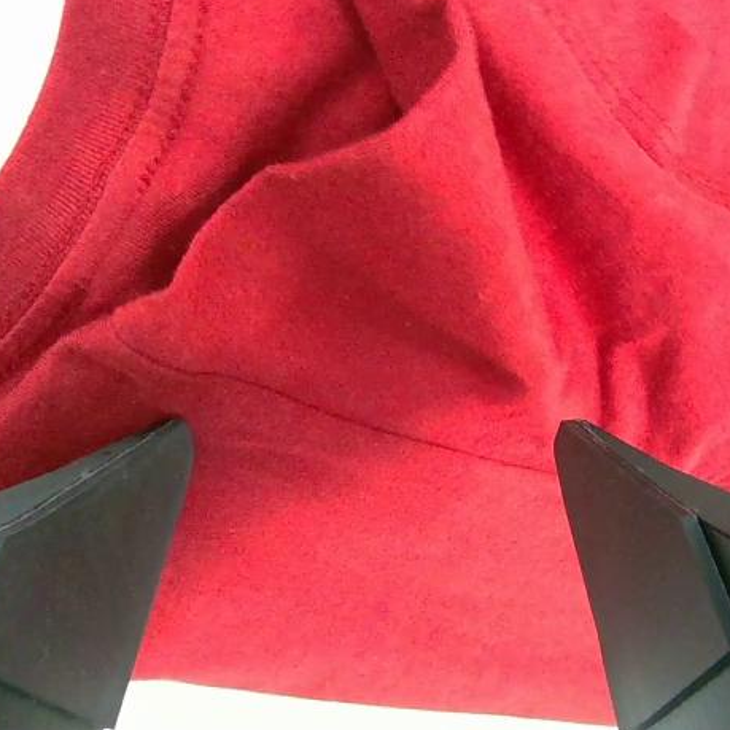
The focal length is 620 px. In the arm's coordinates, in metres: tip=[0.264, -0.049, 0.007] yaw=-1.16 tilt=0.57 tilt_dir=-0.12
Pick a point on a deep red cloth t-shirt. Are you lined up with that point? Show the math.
Deep red cloth t-shirt: at (369, 225)
Going straight down, the gripper lands at: (369, 432)
Gap right in the image ≈ 0.000 m
Gap up in the image ≈ 0.051 m
Image right, in the arm's axes = (cos(yaw), sin(yaw)) = (cos(-1.16), sin(-1.16)) = (0.399, -0.917)
Image up, in the arm's axes = (-sin(yaw), cos(yaw)) = (0.917, 0.399)
Move = gap right × image right + gap up × image up = 0.000 × (0.399, -0.917) + 0.051 × (0.917, 0.399) = (0.047, 0.020) m
Target = tip + move = (0.264, -0.049) + (0.047, 0.020) = (0.311, -0.029) m
Length of the move = √(0.047² + 0.020²) = 0.051 m
Lined up (within 0.02 m)? 0.051 ≥ 0.02, so no
